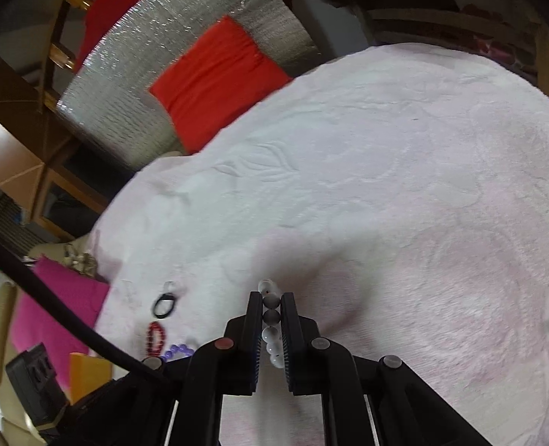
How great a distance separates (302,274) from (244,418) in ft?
0.454

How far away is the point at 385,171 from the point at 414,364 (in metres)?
0.165

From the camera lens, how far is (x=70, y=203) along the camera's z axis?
76.0 centimetres

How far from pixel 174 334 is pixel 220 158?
32.9 cm

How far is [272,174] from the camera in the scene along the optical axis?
300 mm

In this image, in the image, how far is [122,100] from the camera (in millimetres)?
716

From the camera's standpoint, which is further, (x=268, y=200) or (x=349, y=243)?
(x=268, y=200)

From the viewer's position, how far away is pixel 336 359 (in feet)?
0.213

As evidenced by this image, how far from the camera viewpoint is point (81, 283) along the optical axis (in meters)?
0.505

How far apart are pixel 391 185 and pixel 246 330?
172 mm

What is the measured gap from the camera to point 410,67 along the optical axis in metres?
0.266

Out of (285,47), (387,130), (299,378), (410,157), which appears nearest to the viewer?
(299,378)

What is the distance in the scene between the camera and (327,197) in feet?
0.724

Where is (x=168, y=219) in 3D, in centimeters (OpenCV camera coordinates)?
(-21.7, -0.9, 44.2)

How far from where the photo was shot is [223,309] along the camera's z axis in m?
0.222

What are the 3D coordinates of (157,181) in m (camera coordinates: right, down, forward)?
(-0.299, -0.109, 0.540)

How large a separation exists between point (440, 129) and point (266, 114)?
1.132 ft

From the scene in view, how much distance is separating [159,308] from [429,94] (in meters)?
0.475

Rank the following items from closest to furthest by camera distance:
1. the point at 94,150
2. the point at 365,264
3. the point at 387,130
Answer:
the point at 365,264 → the point at 387,130 → the point at 94,150

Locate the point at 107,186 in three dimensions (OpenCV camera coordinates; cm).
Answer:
(-76.3, -18.1, 86.2)

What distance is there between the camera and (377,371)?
0.203ft

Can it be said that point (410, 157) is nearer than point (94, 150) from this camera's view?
Yes

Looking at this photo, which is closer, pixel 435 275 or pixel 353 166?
pixel 435 275
